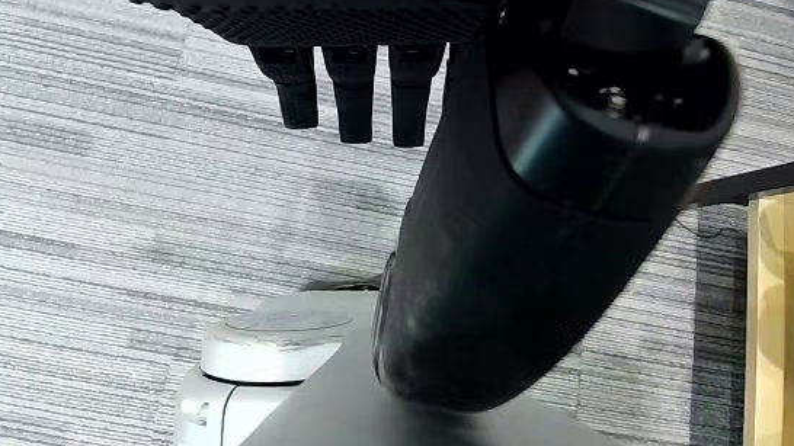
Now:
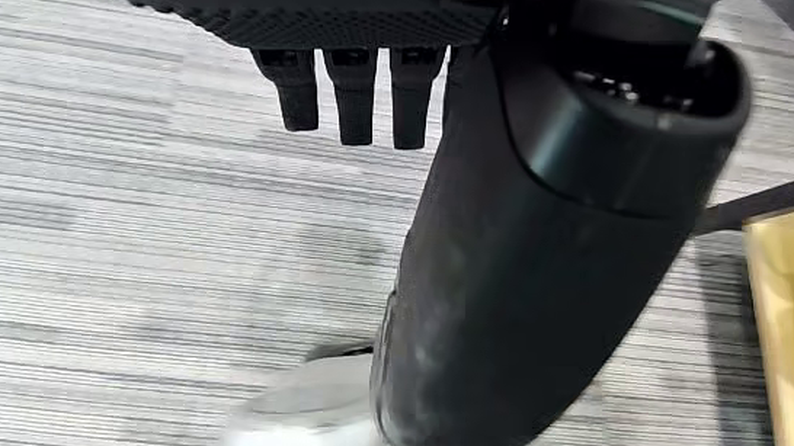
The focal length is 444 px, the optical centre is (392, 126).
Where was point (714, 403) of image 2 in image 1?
[689, 367]
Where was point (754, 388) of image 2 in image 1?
[732, 357]
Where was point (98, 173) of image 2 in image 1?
[113, 103]
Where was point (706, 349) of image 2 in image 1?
[690, 317]
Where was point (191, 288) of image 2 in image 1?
[197, 218]
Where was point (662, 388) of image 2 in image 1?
[640, 349]
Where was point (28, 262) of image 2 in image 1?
[48, 182]
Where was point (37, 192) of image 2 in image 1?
[55, 117]
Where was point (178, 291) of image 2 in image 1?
[185, 219]
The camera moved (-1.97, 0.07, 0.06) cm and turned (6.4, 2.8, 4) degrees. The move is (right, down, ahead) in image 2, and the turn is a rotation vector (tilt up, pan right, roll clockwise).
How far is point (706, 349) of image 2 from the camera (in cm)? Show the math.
In image 1: (690, 317)
Lens distortion: small
Without the rotation = (690, 317) rotated by (-6.4, -2.8, -4) degrees = (689, 350)
Disparity in x = 689 - 706 = -17 px
Pixels from centre = 689 - 392 = 297 px
Depth = (focal length · move right - pixels from centre · move ahead) / disparity = (444 · (-1.97) - 297 · 0.06) / (-17) = (-874.68 - 17.82) / (-17) = -892.5 / (-17) = 52.5 cm
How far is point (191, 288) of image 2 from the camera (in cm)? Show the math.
In image 1: (197, 218)
Lens distortion: small
Without the rotation = (197, 218) rotated by (-6.4, -2.8, -4) degrees = (173, 289)
Disparity in x = 173 - 191 = -18 px
Pixels from centre = 173 - 392 = -219 px
Depth = (focal length · move right - pixels from centre · move ahead) / disparity = (444 · (-1.97) - (-219) · 0.06) / (-18) = (-874.68 - (-13.14)) / (-18) = -861.54 / (-18) = 47.9 cm
